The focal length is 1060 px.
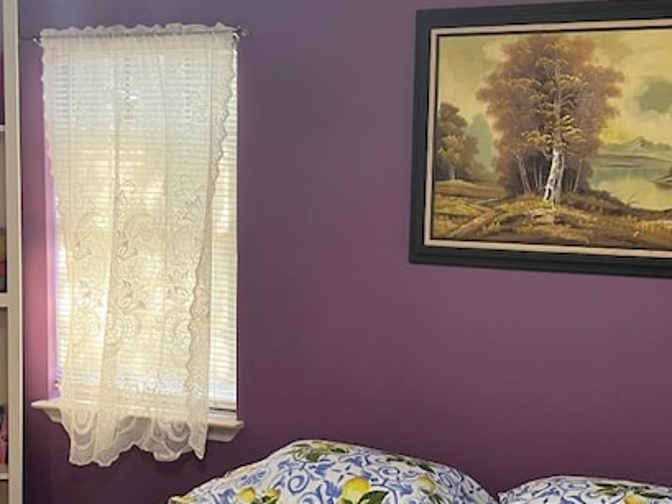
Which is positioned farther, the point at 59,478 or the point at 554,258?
the point at 59,478

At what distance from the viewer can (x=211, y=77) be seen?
3.14 m

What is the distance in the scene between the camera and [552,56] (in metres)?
2.79

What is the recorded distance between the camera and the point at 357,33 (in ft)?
9.92

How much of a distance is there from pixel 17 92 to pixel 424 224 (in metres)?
1.32

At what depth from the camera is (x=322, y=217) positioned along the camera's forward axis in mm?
3103

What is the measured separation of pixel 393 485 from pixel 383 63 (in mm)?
1171

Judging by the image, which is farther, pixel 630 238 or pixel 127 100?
pixel 127 100

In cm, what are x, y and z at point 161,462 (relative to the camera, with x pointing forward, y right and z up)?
(335, -55, -67)

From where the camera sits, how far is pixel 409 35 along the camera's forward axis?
2.96 meters

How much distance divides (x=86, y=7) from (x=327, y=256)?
112 cm

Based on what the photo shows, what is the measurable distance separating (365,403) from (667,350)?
0.87 metres

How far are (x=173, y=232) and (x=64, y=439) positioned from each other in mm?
859

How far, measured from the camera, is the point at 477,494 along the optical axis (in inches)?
110

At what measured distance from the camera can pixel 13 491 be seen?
3.32 m

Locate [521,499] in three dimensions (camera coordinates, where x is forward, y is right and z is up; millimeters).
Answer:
(2546, 449, -600)

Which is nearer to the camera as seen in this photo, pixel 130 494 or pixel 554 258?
pixel 554 258

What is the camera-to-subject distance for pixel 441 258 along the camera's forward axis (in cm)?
295

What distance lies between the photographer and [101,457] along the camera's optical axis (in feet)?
10.7

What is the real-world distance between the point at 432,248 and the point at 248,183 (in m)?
0.61

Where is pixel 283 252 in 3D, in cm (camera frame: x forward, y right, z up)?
(316, -16, 0)
